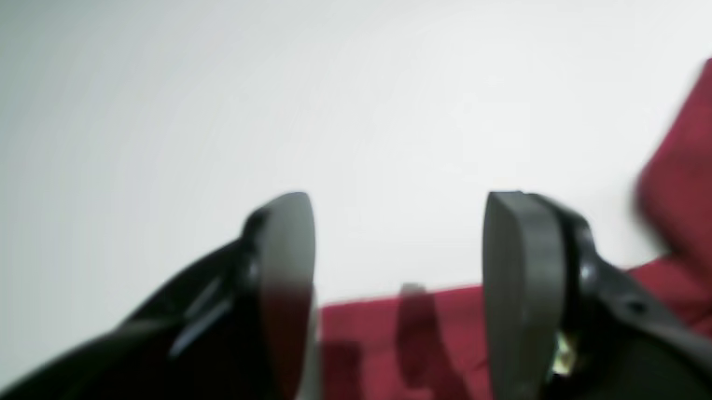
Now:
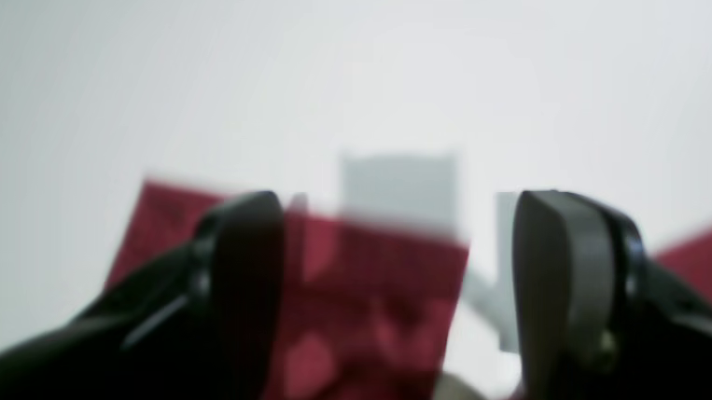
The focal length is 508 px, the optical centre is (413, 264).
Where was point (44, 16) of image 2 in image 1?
out of view
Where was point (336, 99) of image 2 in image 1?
out of view
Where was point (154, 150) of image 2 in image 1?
[682, 64]
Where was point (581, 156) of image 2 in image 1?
out of view
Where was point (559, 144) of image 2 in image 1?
out of view
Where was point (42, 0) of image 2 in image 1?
out of view
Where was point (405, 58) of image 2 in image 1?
out of view
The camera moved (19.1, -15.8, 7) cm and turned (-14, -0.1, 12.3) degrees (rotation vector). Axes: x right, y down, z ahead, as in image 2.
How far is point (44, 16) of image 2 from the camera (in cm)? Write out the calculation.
In image 1: out of view, so can't triangulate
Depth by eye ≈ 17.3 cm
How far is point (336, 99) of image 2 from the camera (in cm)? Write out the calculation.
In image 1: out of view, so can't triangulate
Depth by eye ≈ 14.8 cm
